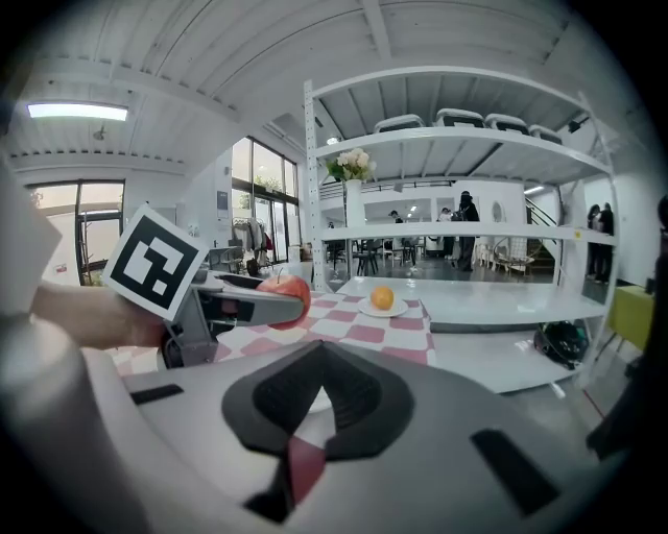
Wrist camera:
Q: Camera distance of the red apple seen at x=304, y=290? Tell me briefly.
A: Along the camera's viewing axis, the red apple seen at x=304, y=290 is 0.205 m out.
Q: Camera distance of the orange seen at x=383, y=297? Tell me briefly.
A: Along the camera's viewing axis, the orange seen at x=383, y=297 is 0.429 m out.
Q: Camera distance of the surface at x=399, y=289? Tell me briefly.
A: Along the camera's viewing axis, the surface at x=399, y=289 is 0.934 m out.
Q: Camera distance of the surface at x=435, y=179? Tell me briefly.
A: Along the camera's viewing axis, the surface at x=435, y=179 is 0.977 m out.
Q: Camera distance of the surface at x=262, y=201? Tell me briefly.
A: Along the camera's viewing axis, the surface at x=262, y=201 is 4.269 m out.
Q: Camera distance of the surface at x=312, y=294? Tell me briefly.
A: Along the camera's viewing axis, the surface at x=312, y=294 is 0.649 m out.
